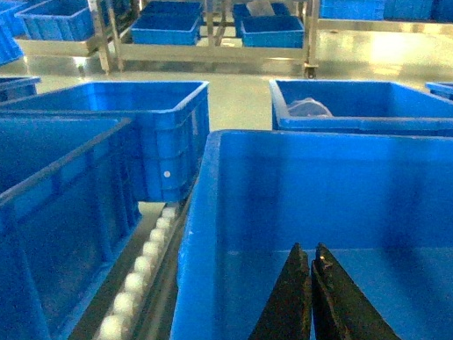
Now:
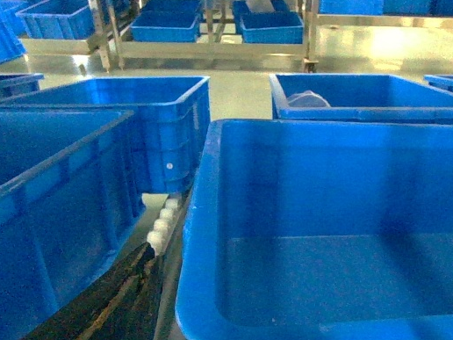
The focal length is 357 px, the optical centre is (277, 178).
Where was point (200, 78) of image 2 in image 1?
[199, 83]
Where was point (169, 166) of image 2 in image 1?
[167, 174]
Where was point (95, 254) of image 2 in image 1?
[88, 267]
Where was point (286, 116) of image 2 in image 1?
[287, 125]
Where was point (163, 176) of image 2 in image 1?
[160, 184]
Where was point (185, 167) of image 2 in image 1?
[183, 175]
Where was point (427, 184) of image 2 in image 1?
[430, 197]
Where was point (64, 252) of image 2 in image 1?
[55, 268]
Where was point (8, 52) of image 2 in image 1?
[5, 54]
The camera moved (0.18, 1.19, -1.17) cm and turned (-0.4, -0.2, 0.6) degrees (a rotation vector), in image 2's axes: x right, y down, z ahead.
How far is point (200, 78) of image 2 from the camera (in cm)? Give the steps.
Match in image 1: (199, 83)
Lens distortion: small
Without the rotation = (199, 83) rotated by (0.4, 0.2, -0.6) degrees = (199, 81)
Disparity in y = 81 − 78 = 3 px, too small to triangulate
Estimated depth ≈ 93.4 cm
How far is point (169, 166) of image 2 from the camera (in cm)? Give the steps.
Match in image 1: (167, 174)
Lens distortion: small
Without the rotation = (167, 174) rotated by (0.4, 0.2, -0.6) degrees = (168, 173)
Disparity in y = 173 − 166 = 7 px, too small to triangulate
Estimated depth ≈ 61.0 cm
